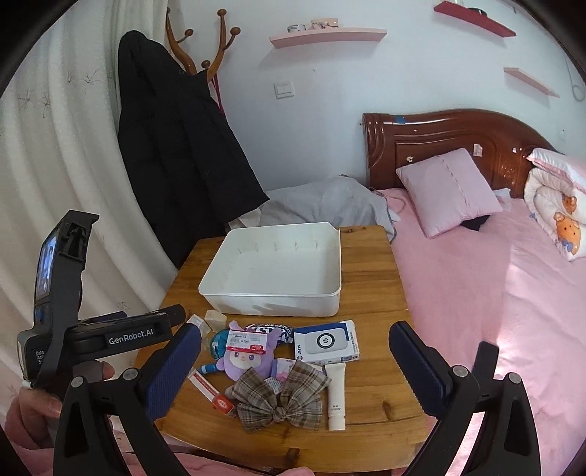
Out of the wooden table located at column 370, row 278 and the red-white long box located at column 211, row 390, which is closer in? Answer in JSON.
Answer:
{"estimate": "red-white long box"}
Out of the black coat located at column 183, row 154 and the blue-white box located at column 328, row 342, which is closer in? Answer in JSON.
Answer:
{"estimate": "blue-white box"}
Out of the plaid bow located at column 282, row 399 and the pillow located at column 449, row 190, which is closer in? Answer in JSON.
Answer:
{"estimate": "plaid bow"}
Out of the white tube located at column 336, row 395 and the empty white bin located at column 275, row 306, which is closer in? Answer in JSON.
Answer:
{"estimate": "white tube"}
